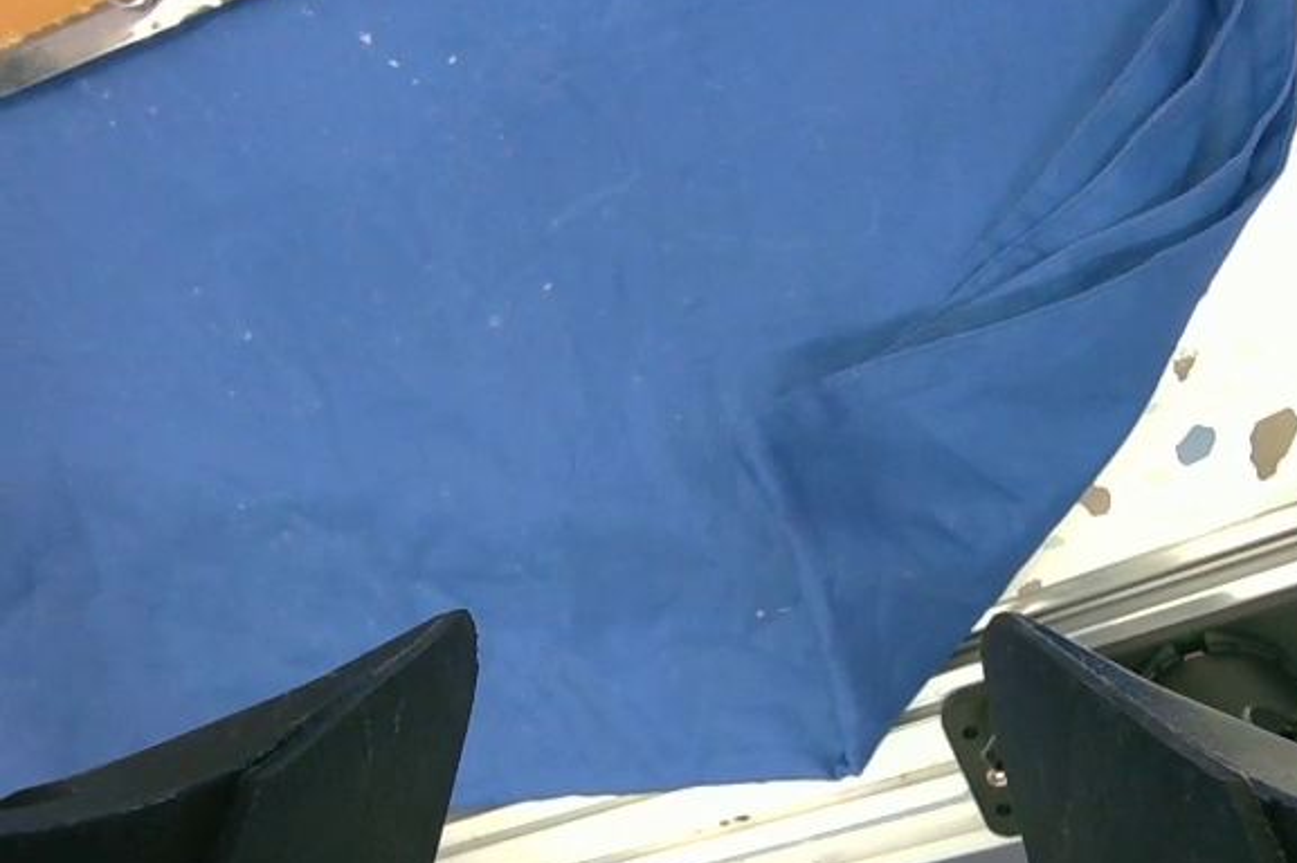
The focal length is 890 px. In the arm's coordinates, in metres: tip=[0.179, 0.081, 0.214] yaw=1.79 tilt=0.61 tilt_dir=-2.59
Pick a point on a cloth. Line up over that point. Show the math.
Cloth: pixel (677, 326)
Spot straight below the gripper: (851, 423)
Offset right in the picture ≈ -0.067 m
Offset up in the picture ≈ 0.034 m
Picture right, in the arm's axes = (cos(yaw), sin(yaw)) = (cos(1.79), sin(1.79)) = (-0.217, 0.976)
Picture up, in the arm's axes = (-sin(yaw), cos(yaw)) = (-0.976, -0.217)
Move = offset right * picture right + offset up * picture up = -0.067 * (-0.217, 0.976) + 0.034 * (-0.976, -0.217) = (-0.019, -0.073) m
New position = tip + move = (0.179, 0.081) + (-0.019, -0.073) = (0.160, 0.008) m
Length of the move = sqrt((-0.019)^2 + (-0.073)^2) = 0.075 m
Already lined up (within 0.02 m)? 0.075 >= 0.02, so no
